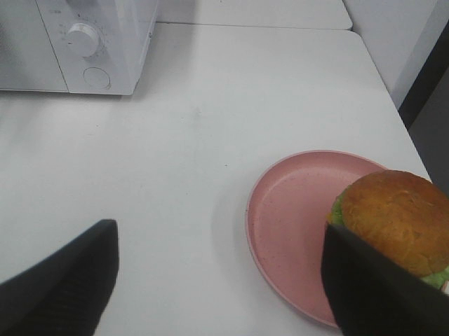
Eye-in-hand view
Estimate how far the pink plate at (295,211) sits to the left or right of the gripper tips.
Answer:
Probably 8.7 centimeters right.
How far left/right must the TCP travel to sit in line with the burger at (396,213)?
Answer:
It's 15.0 centimeters right.
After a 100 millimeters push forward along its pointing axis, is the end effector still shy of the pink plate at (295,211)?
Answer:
Yes
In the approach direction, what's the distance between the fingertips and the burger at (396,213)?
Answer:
15.9 centimeters ahead.
